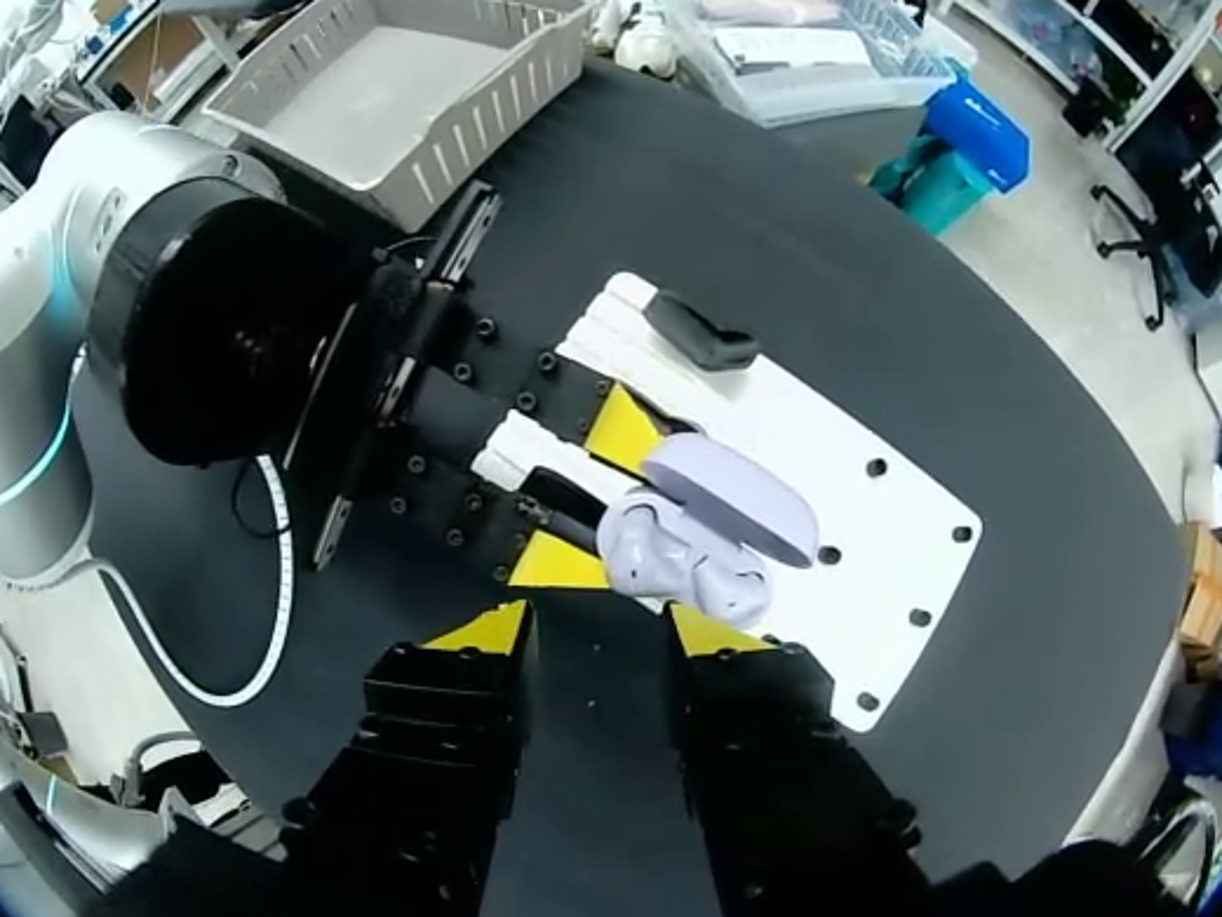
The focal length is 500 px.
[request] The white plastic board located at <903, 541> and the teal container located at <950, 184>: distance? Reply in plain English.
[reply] Between the white plastic board located at <903, 541> and the teal container located at <950, 184>, the distance is 1.107 m.
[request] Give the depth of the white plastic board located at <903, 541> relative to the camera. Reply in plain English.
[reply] The depth of the white plastic board located at <903, 541> is 0.256 m.
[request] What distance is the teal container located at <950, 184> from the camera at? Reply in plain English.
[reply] Relative to the camera, the teal container located at <950, 184> sits at a depth of 0.875 m.
